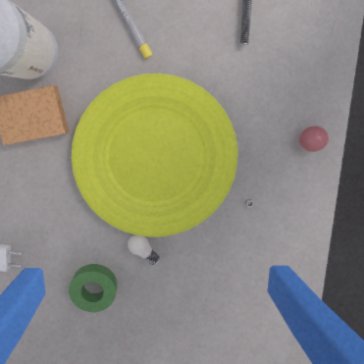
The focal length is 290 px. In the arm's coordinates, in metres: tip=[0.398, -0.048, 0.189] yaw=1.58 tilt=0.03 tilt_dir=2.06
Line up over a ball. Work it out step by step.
Ball: pixel (313, 138)
Spot straight below the gripper: (149, 154)
Gap right in the picture ≈ 0.192 m
Gap up in the picture ≈ 0.018 m
Picture right, in the arm's axes = (cos(yaw), sin(yaw)) = (cos(1.58), sin(1.58)) = (-0.009, 1.000)
Picture up, in the arm's axes = (-sin(yaw), cos(yaw)) = (-1.000, -0.009)
Move = gap right × picture right + gap up × picture up = 0.192 × (-0.009, 1.000) + 0.018 × (-1.000, -0.009) = (-0.020, 0.192) m
Goal = tip + move = (0.398, -0.048) + (-0.020, 0.192) = (0.378, 0.144) m
Distance to move = √((-0.020)² + 0.192²) = 0.193 m
Lined up to begin with (within 0.02 m)? 0.193 ≥ 0.02, so no
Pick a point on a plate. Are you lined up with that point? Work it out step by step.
Plate: pixel (154, 155)
Spot straight below the gripper: (149, 154)
Gap right in the picture ≈ 0.006 m
Gap up in the picture ≈ -0.002 m
Picture right, in the arm's axes = (cos(yaw), sin(yaw)) = (cos(1.58), sin(1.58)) = (-0.009, 1.000)
Picture up, in the arm's axes = (-sin(yaw), cos(yaw)) = (-1.000, -0.009)
Move = gap right × picture right + gap up × picture up = 0.006 × (-0.009, 1.000) + (-0.002) × (-1.000, -0.009) = (0.002, 0.006) m
Goal = tip + move = (0.398, -0.048) + (0.002, 0.006) = (0.400, -0.042) m
Distance to move = √(0.002² + 0.006²) = 0.006 m
Lined up (within 0.02 m)? 0.006 < 0.02, so yes
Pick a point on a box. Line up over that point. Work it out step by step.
Box: pixel (29, 115)
Spot straight below the gripper: (149, 154)
Gap right in the picture ≈ -0.139 m
Gap up in the picture ≈ 0.052 m
Picture right, in the arm's axes = (cos(yaw), sin(yaw)) = (cos(1.58), sin(1.58)) = (-0.009, 1.000)
Picture up, in the arm's axes = (-sin(yaw), cos(yaw)) = (-1.000, -0.009)
Move = gap right × picture right + gap up × picture up = -0.139 × (-0.009, 1.000) + 0.052 × (-1.000, -0.009) = (-0.051, -0.139) m
Goal = tip + move = (0.398, -0.048) + (-0.051, -0.139) = (0.347, -0.187) m
Distance to move = √((-0.051)² + (-0.139)²) = 0.148 m
Lined up to begin with (within 0.02 m)? 0.148 ≥ 0.02, so no
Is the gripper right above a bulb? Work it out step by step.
Bulb: pixel (142, 249)
Spot straight below the gripper: (149, 154)
Gap right in the picture ≈ -0.011 m
Gap up in the picture ≈ -0.121 m
Picture right, in the arm's axes = (cos(yaw), sin(yaw)) = (cos(1.58), sin(1.58)) = (-0.009, 1.000)
Picture up, in the arm's axes = (-sin(yaw), cos(yaw)) = (-1.000, -0.009)
Move = gap right × picture right + gap up × picture up = -0.011 × (-0.009, 1.000) + (-0.121) × (-1.000, -0.009) = (0.121, -0.010) m
Goal = tip + move = (0.398, -0.048) + (0.121, -0.010) = (0.519, -0.058) m
Distance to move = √(0.121² + (-0.010)²) = 0.121 m
Lined up (within 0.02 m)? 0.121 ≥ 0.02, so no
